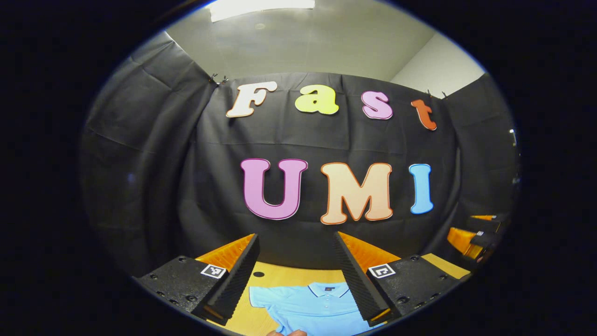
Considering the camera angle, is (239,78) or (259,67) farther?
(259,67)

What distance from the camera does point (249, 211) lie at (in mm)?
617

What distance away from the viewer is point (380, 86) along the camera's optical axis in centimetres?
71.4

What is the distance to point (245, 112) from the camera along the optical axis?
769mm

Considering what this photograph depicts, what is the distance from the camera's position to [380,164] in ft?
1.905

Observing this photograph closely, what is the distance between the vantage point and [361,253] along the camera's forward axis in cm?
9.8

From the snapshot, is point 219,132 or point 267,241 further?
point 219,132

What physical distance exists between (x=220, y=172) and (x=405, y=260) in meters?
0.768

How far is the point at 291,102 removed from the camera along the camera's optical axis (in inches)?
29.82

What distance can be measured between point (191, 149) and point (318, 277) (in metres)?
1.015

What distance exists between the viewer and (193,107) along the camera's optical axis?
72.2 cm

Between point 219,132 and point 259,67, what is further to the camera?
point 259,67

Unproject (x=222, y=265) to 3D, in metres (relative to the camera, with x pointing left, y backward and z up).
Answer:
(0.055, -0.077, -0.079)

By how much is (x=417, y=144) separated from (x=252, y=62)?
6.641 feet

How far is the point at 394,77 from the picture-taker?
125.8cm

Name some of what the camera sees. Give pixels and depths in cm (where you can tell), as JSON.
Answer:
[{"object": "table", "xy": [295, 277], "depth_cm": 48.5}, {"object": "light-blue short-sleeved polo shirt", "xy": [310, 305]}]

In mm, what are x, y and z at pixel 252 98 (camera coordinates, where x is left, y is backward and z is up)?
(291, -803, 509)

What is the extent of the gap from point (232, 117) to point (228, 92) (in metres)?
0.334
